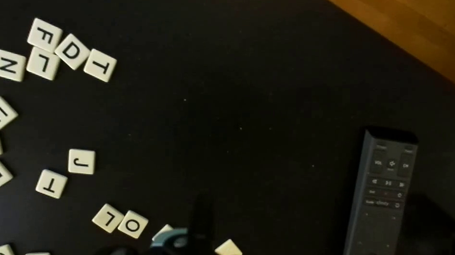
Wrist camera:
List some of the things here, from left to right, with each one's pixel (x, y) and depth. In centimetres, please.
1. white letter tile: [41, 63], 26.4 cm
2. white letter tile: [44, 35], 26.0 cm
3. white letter tile: [51, 184], 28.5 cm
4. white letter tile: [71, 50], 26.4 cm
5. white letter tile: [80, 161], 28.3 cm
6. white letter tile: [98, 65], 26.9 cm
7. white letter tile: [108, 218], 29.8 cm
8. white letter tile: [133, 224], 30.2 cm

